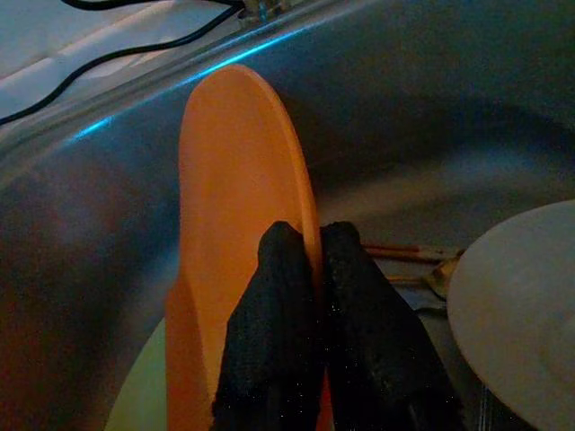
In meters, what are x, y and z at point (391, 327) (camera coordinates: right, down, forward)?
(0.018, 0.020, 0.061)

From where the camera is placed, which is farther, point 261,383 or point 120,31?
point 120,31

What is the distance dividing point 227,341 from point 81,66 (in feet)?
1.210

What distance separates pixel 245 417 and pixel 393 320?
0.029 meters

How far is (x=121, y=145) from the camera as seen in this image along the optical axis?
290mm

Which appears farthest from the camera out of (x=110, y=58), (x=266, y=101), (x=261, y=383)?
(x=110, y=58)

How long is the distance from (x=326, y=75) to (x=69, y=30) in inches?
9.67

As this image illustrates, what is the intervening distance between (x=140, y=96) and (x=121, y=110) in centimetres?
1.9

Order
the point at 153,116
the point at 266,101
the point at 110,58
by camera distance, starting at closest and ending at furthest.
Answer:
the point at 266,101, the point at 153,116, the point at 110,58

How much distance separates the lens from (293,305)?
0.212 ft

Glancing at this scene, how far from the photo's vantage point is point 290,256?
76 millimetres

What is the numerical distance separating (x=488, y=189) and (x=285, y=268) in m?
0.284

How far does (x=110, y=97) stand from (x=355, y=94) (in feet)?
0.656

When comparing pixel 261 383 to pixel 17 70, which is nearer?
pixel 261 383

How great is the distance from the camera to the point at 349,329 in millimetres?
62

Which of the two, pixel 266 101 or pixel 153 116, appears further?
pixel 153 116

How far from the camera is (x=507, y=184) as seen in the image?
0.957 feet

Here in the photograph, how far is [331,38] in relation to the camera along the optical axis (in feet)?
0.858

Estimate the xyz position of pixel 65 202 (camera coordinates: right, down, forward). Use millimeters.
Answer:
(-175, -7, 284)

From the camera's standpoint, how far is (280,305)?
0.064 m

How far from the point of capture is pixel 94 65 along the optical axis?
33.8 cm

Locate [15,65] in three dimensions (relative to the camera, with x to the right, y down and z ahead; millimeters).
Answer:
(-260, -140, 345)

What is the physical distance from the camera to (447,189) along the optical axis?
317 mm
